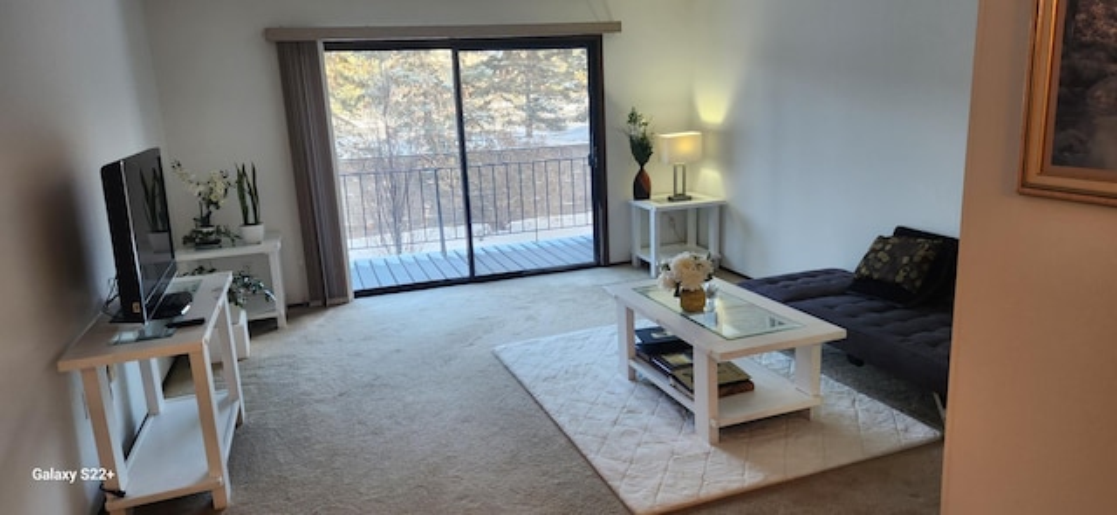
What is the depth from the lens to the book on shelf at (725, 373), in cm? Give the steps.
Edges: (673, 385), (750, 377)
True size across the line of sight ~ 32.7 cm
Size in pixels = sqrt((750 - 673)**2 + (385 - 377)**2) = 77 px
Focal length ~ 730 px
Distance from the camera = focal length * true size / size in pixels = 730 * 32.7 / 77 = 310.0 cm
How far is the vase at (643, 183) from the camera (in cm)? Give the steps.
Edges: (642, 165), (642, 200)
True size across the line of sight ~ 27.2 cm
Size in pixels = 200 - 165 = 35 px
Distance from the camera = focal length * true size / size in pixels = 730 * 27.2 / 35 = 567.3 cm
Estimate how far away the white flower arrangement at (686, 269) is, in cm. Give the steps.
Edges: (660, 272), (714, 272)
True size across the line of sight ~ 23.7 cm
Size in pixels = 714 - 660 = 54 px
Distance from the camera = focal length * true size / size in pixels = 730 * 23.7 / 54 = 320.4 cm
